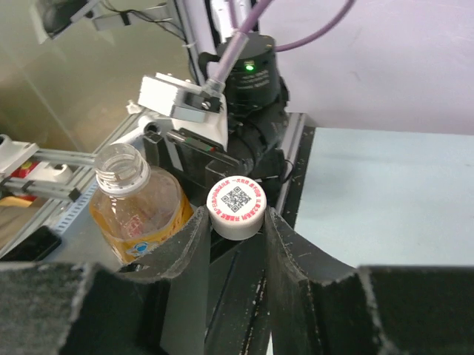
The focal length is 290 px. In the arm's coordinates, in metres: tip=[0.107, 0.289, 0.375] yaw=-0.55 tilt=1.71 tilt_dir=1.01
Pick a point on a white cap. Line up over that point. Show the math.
White cap: pixel (238, 207)
Where the gripper would land: (237, 212)
Offset right in the image ~ 0.002 m
Offset up in the image ~ -0.007 m
Image right, in the arm's axes = (cos(yaw), sin(yaw)) = (cos(-0.55), sin(-0.55)) = (0.853, -0.523)
Image up, in the arm's axes = (-sin(yaw), cos(yaw)) = (0.523, 0.853)
Move = offset right * image right + offset up * image up = 0.002 * (0.853, -0.523) + (-0.007) * (0.523, 0.853) = (-0.002, -0.007) m
Goal = tip + move = (0.107, 0.289) + (-0.002, -0.007) = (0.105, 0.282) m
Length of the move = sqrt((-0.002)**2 + (-0.007)**2) = 0.007 m
Already lined up (within 0.02 m)? 0.007 < 0.02, so yes
